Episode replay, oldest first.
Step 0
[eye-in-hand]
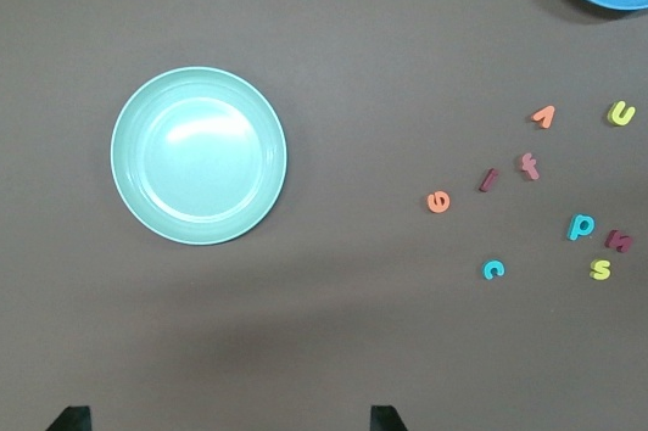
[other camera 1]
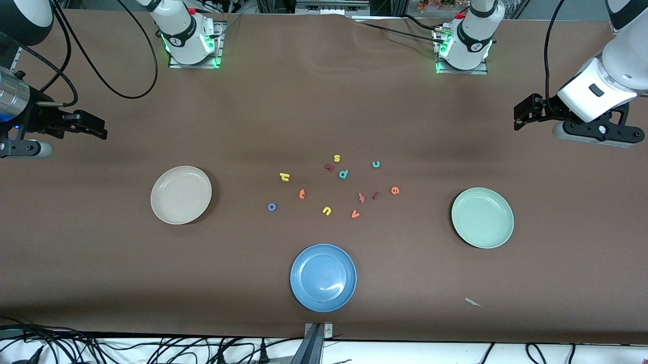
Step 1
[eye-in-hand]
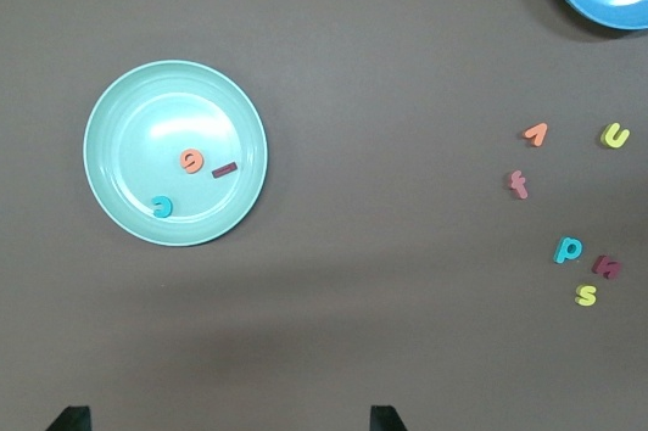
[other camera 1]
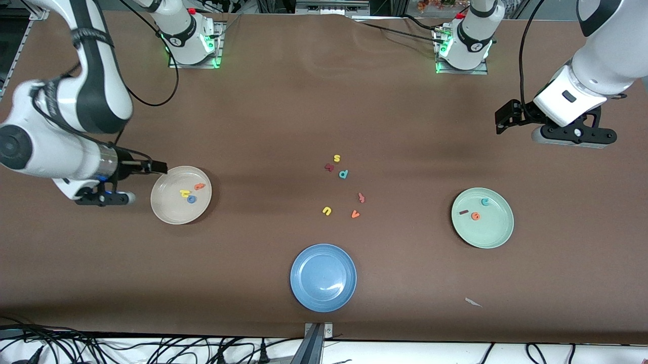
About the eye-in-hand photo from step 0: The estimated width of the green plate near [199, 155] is 19.8 centimetres.
